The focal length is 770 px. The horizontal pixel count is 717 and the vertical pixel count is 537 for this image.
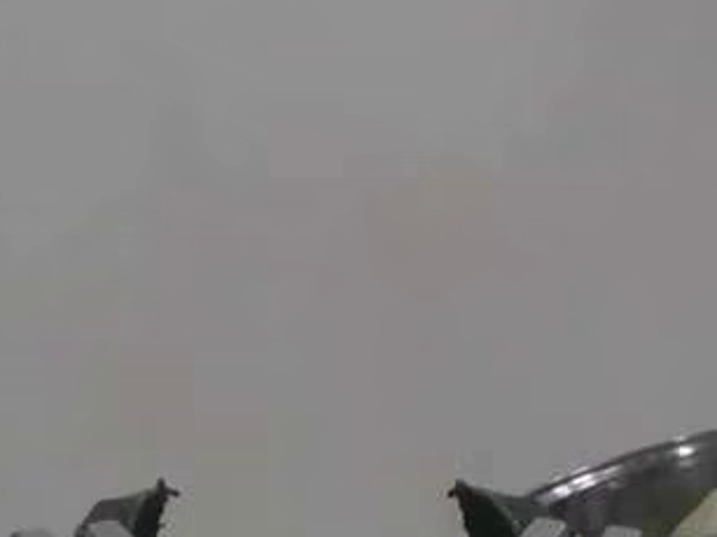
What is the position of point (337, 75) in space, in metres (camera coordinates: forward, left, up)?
(0.665, 0.020, 0.162)

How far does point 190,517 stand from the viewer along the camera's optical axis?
609mm

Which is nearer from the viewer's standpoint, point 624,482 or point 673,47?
point 624,482

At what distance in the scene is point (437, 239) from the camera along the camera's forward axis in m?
0.669

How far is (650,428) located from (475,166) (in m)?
0.271

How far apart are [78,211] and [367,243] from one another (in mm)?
242

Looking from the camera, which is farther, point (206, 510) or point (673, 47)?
point (673, 47)

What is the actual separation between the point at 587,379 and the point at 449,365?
0.122 meters

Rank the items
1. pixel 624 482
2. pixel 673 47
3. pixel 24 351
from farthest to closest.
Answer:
pixel 673 47, pixel 24 351, pixel 624 482

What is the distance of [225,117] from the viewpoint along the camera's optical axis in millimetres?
644

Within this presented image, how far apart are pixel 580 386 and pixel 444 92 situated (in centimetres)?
27.7

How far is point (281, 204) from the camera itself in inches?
25.44

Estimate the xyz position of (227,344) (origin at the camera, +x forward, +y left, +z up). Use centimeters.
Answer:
(62.7, 10.9, -6.3)

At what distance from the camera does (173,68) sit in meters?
0.640

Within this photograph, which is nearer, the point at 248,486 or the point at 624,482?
the point at 624,482

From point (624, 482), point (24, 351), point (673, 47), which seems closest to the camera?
point (624, 482)

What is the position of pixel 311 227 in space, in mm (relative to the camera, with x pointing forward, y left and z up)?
(649, 41, 34)

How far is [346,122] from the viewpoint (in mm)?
663

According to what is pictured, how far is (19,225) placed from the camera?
0.606 meters

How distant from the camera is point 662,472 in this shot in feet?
1.648

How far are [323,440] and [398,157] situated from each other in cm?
24.6

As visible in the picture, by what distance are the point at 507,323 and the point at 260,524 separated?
0.269m

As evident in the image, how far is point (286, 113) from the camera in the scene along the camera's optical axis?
654 millimetres
